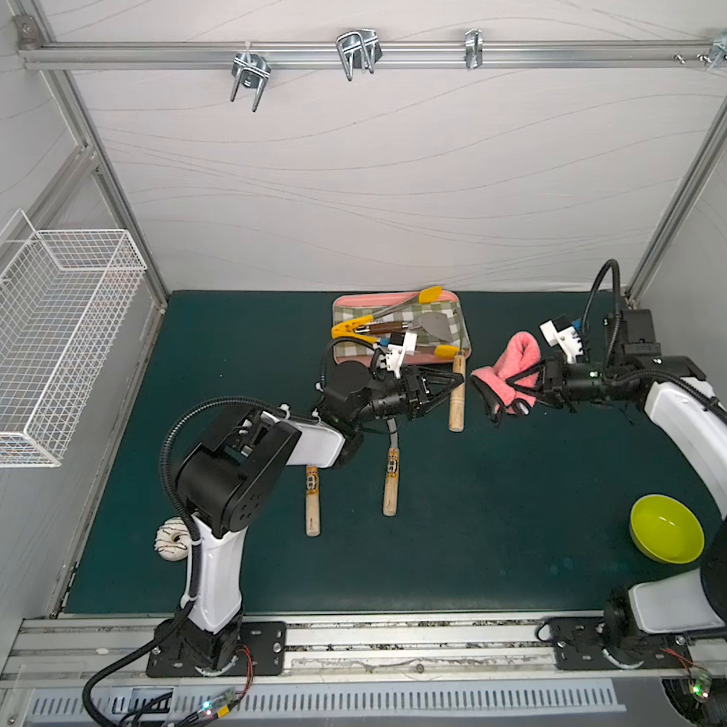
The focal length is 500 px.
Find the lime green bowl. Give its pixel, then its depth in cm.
(659, 524), 85.6 cm
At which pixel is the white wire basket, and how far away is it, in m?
(6, 365), 0.699 m
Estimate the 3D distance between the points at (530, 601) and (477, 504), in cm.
17.0
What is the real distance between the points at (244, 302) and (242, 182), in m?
0.302
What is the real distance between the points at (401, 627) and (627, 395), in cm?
49.1
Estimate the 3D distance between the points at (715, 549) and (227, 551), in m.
0.509
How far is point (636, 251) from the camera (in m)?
1.202
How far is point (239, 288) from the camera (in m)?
1.232
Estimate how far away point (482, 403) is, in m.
0.843
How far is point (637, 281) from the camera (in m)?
1.238
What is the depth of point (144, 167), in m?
0.993
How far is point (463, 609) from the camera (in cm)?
78.8
